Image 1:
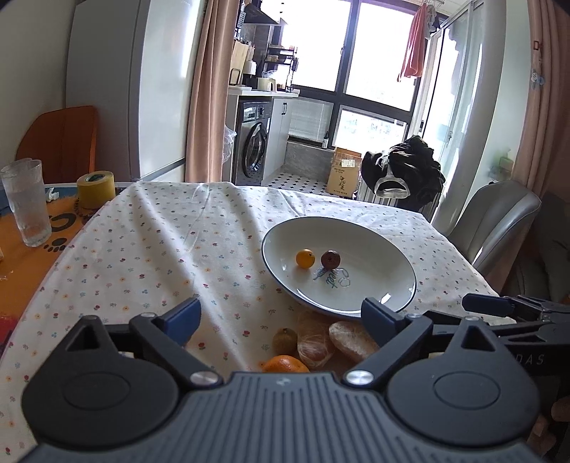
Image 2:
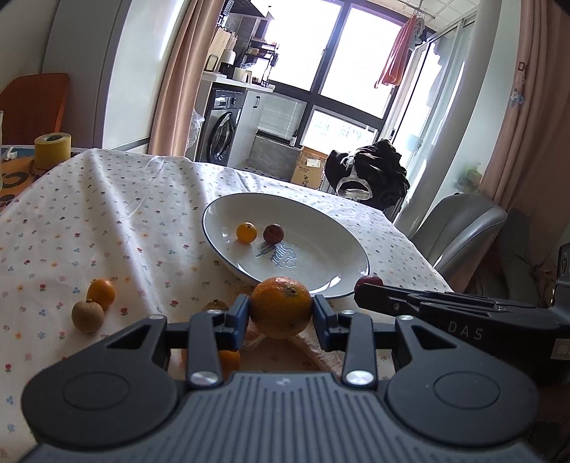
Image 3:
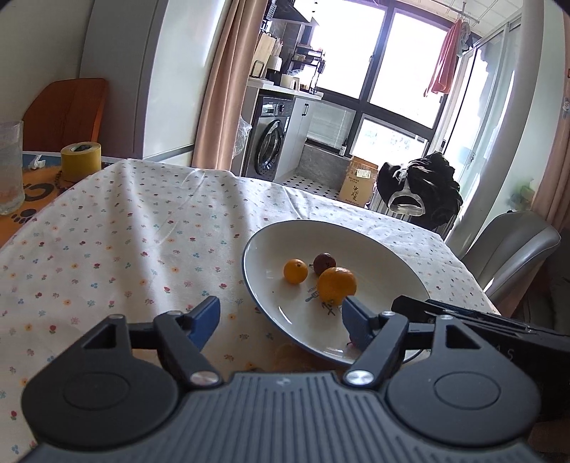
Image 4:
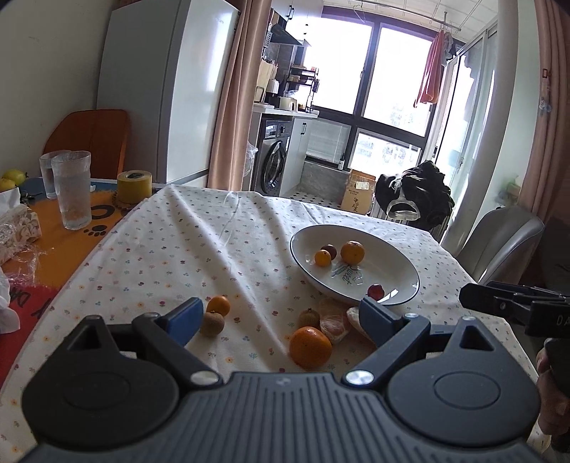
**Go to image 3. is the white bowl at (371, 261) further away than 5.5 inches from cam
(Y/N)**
Y

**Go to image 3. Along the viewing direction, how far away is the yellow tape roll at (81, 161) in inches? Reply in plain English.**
That's 13.2 inches.

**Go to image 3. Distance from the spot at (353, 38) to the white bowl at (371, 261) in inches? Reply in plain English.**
Roughly 113.5 inches.

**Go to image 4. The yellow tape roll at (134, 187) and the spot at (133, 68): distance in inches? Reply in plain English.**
I get 30.9 inches.

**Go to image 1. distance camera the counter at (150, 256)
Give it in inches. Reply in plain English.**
That's 12.8 inches.

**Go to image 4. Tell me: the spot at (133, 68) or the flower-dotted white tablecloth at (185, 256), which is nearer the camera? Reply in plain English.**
The flower-dotted white tablecloth at (185, 256) is closer to the camera.

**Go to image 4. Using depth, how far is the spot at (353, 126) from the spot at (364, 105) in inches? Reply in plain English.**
Around 10.9 inches, point to point.

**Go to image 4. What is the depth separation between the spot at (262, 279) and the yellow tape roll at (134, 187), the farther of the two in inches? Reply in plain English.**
That's about 4.4 inches.

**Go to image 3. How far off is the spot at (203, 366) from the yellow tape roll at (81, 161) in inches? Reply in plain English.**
roughly 17.5 inches

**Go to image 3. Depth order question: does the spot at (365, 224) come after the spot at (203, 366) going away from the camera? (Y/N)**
Y

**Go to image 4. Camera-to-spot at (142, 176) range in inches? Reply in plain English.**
Around 19.5 inches.

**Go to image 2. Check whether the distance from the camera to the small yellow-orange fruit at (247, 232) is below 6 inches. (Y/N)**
N

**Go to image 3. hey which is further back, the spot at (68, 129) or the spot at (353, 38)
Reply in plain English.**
I think the spot at (353, 38).

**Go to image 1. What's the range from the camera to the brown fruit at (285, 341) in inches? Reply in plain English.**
Approximately 9.1 inches.

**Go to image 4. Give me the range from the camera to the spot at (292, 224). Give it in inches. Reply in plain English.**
It's about 21.0 inches away.

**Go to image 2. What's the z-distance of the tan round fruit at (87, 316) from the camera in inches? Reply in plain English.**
Roughly 6.1 inches.

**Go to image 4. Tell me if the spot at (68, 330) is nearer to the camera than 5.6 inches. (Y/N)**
N

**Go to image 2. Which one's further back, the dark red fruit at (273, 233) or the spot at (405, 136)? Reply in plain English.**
the spot at (405, 136)

